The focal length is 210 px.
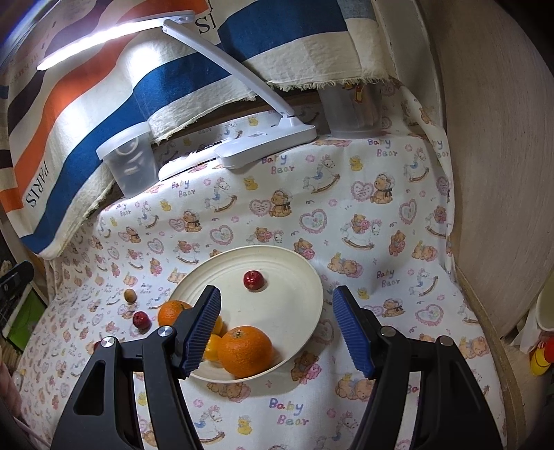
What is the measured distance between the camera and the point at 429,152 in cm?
20.9

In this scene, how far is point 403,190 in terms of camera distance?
22.6 centimetres

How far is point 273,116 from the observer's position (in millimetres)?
307

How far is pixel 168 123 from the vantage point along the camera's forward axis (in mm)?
250

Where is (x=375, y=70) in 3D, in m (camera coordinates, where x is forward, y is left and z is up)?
(0.120, -0.080, 0.132)

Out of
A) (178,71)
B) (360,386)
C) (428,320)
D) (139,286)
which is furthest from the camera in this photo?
(139,286)

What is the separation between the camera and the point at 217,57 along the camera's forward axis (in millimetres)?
177

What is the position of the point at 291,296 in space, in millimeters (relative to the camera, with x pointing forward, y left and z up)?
(234, -17, -72)

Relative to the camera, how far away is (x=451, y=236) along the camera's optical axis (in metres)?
0.201

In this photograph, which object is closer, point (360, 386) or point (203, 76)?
point (360, 386)

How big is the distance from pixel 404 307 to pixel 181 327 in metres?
0.234

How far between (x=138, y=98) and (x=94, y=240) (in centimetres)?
29.8

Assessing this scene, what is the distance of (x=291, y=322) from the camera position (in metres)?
0.205

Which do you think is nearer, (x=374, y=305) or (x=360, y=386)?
(x=360, y=386)

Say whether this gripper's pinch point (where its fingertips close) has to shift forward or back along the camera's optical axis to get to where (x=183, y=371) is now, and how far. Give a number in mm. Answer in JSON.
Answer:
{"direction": "back", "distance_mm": 72}

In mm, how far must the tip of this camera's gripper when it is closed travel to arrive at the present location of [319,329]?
96

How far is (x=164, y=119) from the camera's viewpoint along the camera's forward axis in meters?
0.246

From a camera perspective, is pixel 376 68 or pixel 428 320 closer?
pixel 376 68

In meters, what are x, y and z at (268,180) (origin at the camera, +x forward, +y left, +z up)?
(0.249, 0.010, 0.064)

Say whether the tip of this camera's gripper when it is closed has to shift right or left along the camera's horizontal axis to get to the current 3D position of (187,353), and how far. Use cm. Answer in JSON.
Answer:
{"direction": "left", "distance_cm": 3.4}

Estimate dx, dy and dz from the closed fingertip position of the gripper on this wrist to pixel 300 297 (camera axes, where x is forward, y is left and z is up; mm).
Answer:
(99, -24, -35)

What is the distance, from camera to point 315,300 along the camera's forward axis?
0.206 m

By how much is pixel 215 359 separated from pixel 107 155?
32.2 cm

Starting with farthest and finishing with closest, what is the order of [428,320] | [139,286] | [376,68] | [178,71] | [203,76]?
[139,286]
[203,76]
[178,71]
[428,320]
[376,68]

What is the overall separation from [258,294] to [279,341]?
0.074 metres

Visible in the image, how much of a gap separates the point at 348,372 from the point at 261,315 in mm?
112

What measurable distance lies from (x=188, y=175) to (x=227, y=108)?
148mm
